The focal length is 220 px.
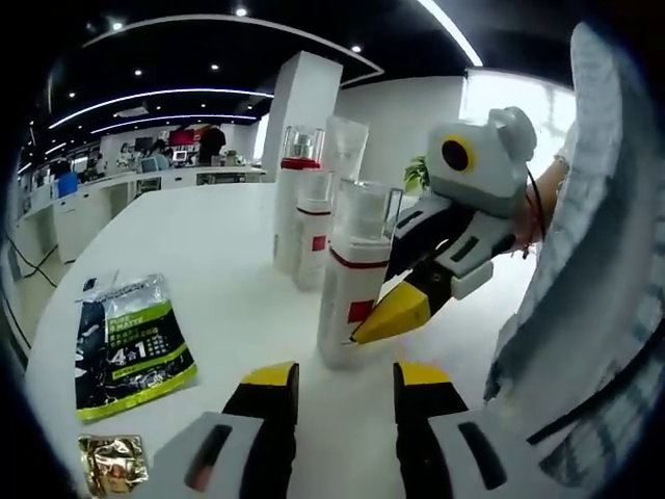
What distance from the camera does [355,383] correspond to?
0.133m

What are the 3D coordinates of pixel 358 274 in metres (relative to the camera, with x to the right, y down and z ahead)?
(0.008, 0.006, 0.108)

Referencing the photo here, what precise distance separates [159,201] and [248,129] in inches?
211.54

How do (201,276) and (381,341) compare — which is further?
(201,276)

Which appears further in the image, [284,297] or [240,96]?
[240,96]

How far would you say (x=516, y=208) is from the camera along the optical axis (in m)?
0.104

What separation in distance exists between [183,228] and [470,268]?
425 millimetres

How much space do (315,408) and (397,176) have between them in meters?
2.972

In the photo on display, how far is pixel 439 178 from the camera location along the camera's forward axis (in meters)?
0.142

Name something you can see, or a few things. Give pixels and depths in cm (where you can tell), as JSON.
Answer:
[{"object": "white bottle", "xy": [348, 286], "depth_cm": 11.0}, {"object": "tall clear tube", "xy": [345, 156]}, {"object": "white table", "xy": [218, 260], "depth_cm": 24.7}, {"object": "small gold packet", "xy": [112, 463]}]

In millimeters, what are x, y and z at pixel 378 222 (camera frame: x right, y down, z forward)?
(17, -19, 101)

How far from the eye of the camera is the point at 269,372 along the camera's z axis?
87 mm

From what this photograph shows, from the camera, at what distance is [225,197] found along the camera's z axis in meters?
0.596

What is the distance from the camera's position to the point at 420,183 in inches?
43.56

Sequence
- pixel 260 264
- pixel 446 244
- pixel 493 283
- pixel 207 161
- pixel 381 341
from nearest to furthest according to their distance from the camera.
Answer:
pixel 446 244
pixel 381 341
pixel 260 264
pixel 493 283
pixel 207 161

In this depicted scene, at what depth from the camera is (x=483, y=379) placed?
0.453 ft

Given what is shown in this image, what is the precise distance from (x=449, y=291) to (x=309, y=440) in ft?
0.378

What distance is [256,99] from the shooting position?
12.026 feet
